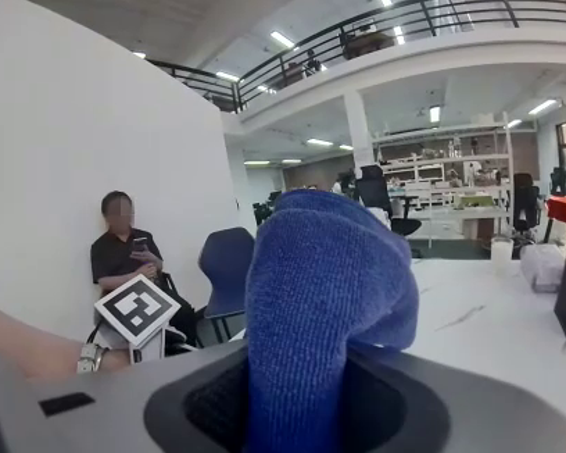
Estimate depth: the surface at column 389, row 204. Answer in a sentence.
That's 238 centimetres.
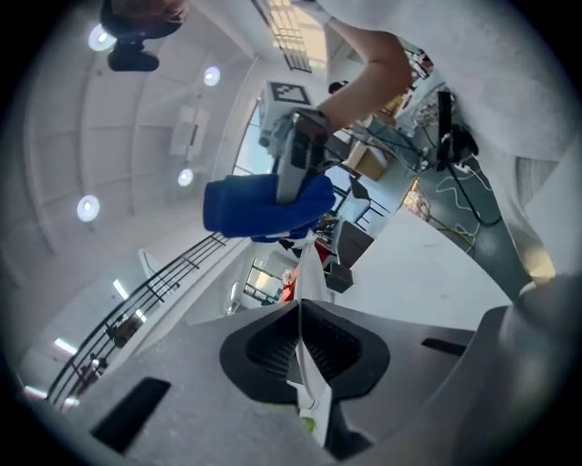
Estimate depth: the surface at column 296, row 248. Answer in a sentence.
That's 551 centimetres.
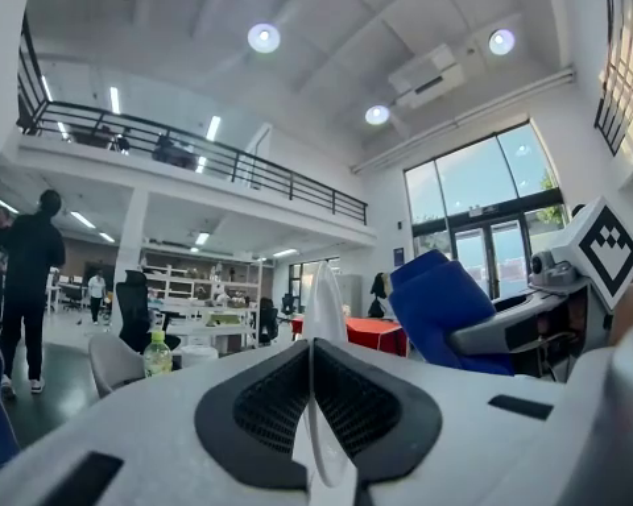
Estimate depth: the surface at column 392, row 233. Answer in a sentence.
That's 545 centimetres.
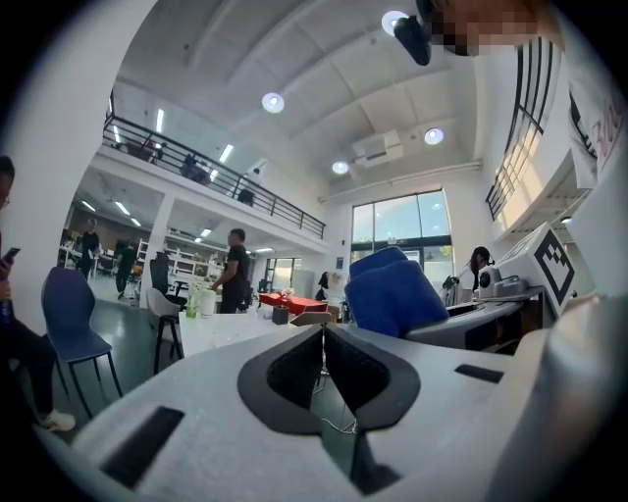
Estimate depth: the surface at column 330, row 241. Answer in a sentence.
That's 653 centimetres.
